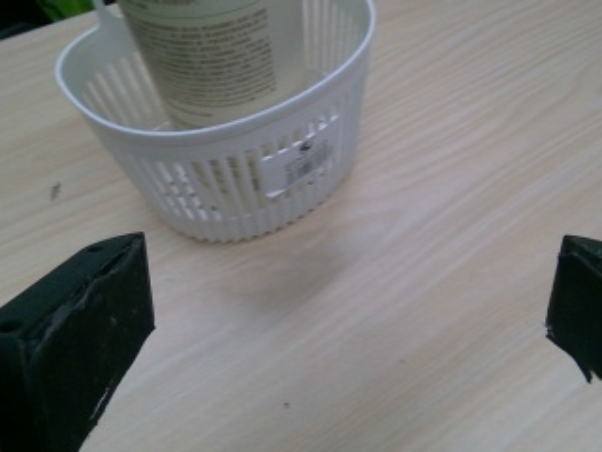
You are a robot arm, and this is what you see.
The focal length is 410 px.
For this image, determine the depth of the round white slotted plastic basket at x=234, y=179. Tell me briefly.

Roughly 20.5cm from the viewpoint.

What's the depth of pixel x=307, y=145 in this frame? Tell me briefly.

It's 20.2cm away.

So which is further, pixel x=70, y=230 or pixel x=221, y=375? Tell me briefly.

Pixel x=70, y=230 is the farther one.

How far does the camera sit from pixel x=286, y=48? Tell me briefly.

Looks like 18.5cm.

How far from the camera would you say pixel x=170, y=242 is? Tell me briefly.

It's 25.7cm away.

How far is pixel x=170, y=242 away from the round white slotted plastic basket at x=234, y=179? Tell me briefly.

Estimated: 7.9cm.

